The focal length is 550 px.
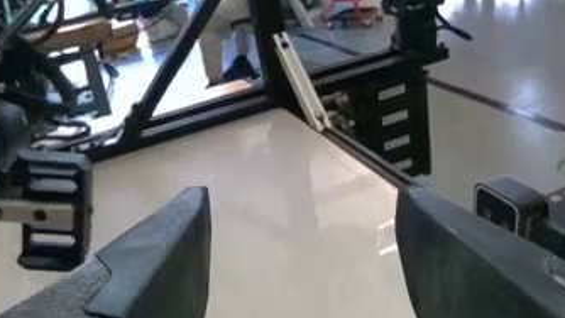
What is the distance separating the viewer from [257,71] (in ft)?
2.819

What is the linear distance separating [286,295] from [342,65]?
494 millimetres

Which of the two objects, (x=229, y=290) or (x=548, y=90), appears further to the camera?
(x=548, y=90)

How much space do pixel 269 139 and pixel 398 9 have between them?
30.8 cm

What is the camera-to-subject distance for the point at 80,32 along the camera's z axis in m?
1.833

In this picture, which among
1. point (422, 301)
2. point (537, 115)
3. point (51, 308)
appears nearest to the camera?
point (51, 308)

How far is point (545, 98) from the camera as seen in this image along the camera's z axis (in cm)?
279.0

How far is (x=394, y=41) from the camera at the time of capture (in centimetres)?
88.0

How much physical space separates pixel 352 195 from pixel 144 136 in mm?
323

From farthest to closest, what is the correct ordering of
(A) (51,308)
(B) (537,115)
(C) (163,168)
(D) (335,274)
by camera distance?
1. (B) (537,115)
2. (C) (163,168)
3. (D) (335,274)
4. (A) (51,308)

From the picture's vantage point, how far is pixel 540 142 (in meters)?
2.376

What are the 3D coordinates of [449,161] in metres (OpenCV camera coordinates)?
(0.700, 0.007, 2.366)

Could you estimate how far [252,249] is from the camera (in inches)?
19.44

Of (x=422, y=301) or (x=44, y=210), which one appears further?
(x=44, y=210)

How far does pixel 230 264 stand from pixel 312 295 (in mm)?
86

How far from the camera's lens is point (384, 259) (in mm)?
453

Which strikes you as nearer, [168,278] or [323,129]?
[168,278]

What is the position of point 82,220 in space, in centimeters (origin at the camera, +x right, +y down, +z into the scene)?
(-10.0, 3.0, 26.9)

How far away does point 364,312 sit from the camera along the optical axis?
1.320ft

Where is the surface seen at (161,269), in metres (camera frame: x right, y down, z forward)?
(-0.016, 0.014, 0.072)

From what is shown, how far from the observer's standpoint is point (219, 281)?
46.1 centimetres

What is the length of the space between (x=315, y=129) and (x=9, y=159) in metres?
0.491

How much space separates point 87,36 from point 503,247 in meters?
1.959
